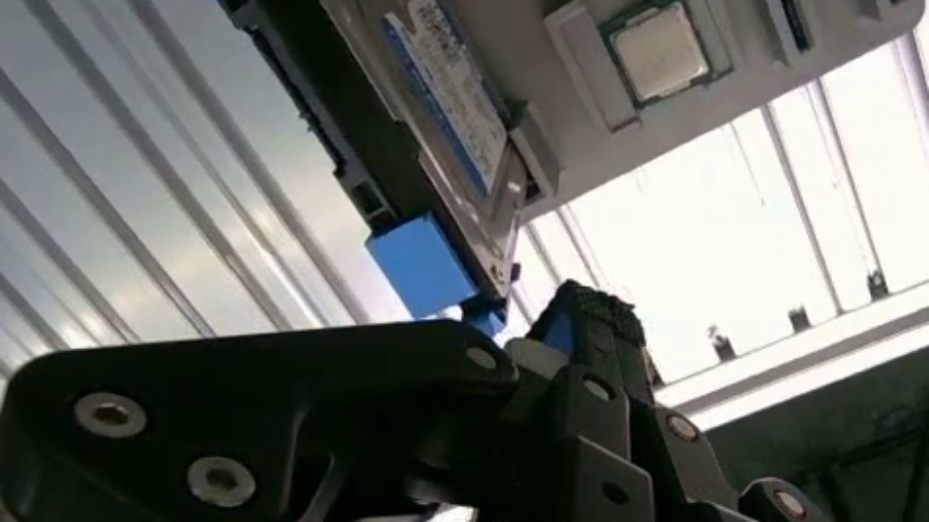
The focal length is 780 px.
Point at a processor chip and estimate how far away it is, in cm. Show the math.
Pixel: (657, 47)
Endpoints: (643, 14), (677, 90)
Size in pixels = sqrt((677 - 643)^2 + (90 - 14)^2) = 83 px
Physical size: about 3.3 cm
Depth = focal length * physical size / size in pixels = 780 * 3.3 / 83 = 31.0 cm
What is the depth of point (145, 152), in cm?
36.0
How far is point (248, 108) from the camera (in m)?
0.347
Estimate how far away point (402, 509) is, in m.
0.107
